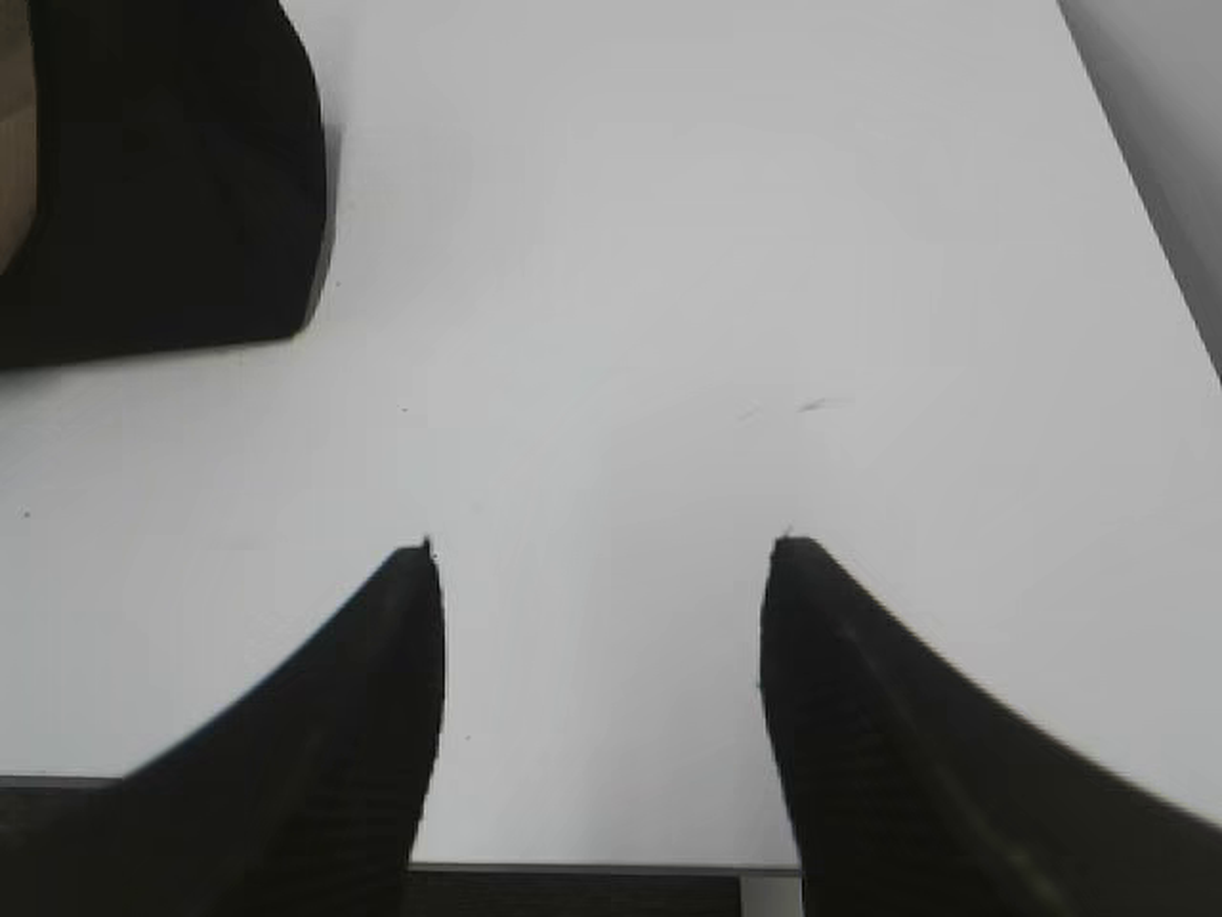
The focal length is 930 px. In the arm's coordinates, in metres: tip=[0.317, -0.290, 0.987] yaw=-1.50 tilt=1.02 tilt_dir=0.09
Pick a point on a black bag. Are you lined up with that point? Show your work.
Black bag: at (176, 237)
Going straight down, the gripper lands at: (616, 872)
Offset right in the picture: about -0.162 m
Offset up in the picture: about 0.215 m
Picture right, in the arm's axes = (cos(yaw), sin(yaw)) = (cos(-1.50), sin(-1.50)) = (0.071, -0.997)
Picture up, in the arm's axes = (-sin(yaw), cos(yaw)) = (0.997, 0.071)
Move = offset right * picture right + offset up * picture up = -0.162 * (0.071, -0.997) + 0.215 * (0.997, 0.071) = (0.203, 0.177) m
Target = tip + move = (0.317, -0.290) + (0.203, 0.177) = (0.520, -0.113) m
Length of the move = sqrt(0.203^2 + 0.177^2) = 0.269 m
Lined up (within 0.02 m)? 0.269 >= 0.02, so no
